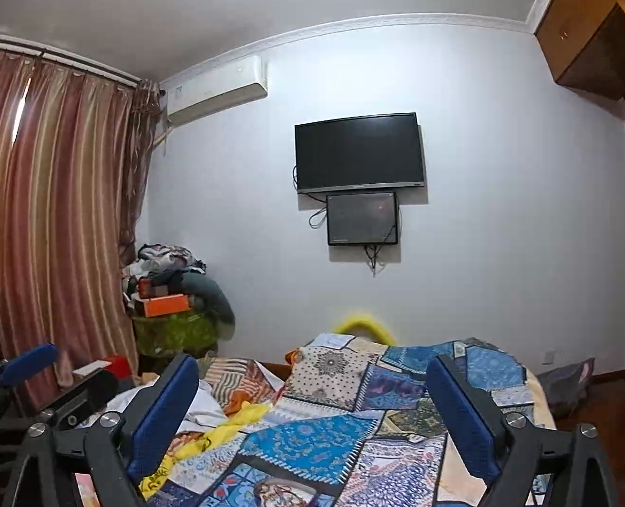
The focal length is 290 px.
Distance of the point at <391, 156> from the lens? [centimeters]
154.8 cm
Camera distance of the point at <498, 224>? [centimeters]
143.2 cm
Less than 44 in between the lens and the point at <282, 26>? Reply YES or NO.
NO
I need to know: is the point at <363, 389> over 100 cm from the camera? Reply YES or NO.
NO
